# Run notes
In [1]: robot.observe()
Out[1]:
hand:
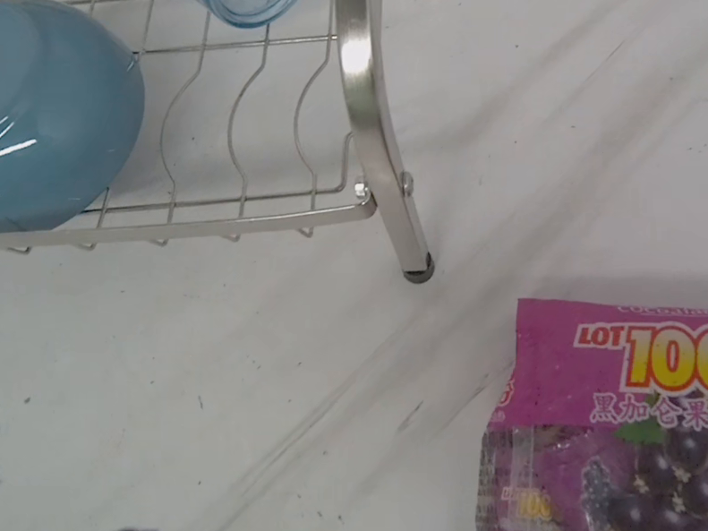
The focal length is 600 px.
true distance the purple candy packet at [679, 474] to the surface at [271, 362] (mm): 190
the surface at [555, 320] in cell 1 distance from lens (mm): 235
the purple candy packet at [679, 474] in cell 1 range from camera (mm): 193
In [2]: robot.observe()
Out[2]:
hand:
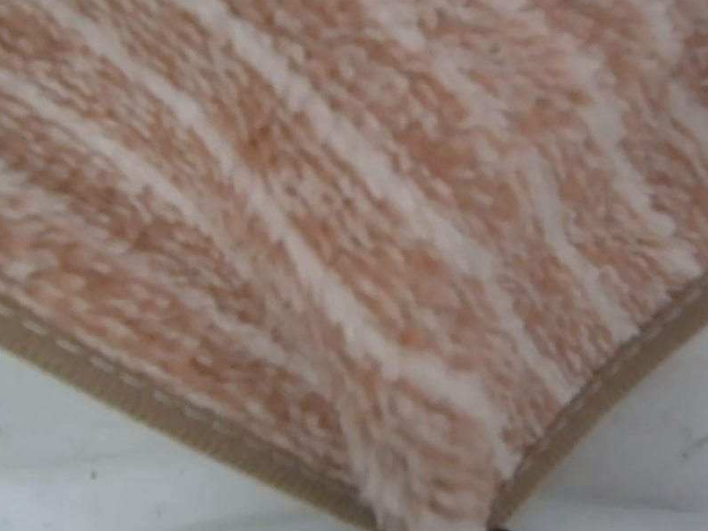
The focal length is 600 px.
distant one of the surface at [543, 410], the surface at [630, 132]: surface at [543, 410]
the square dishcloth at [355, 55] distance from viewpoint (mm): 76
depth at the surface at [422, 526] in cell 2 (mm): 90
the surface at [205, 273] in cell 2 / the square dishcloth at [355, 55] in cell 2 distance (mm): 37
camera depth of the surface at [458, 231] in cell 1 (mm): 308
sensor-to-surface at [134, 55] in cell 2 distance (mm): 80
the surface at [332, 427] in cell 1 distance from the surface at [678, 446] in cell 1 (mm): 154
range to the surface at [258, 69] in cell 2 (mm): 78
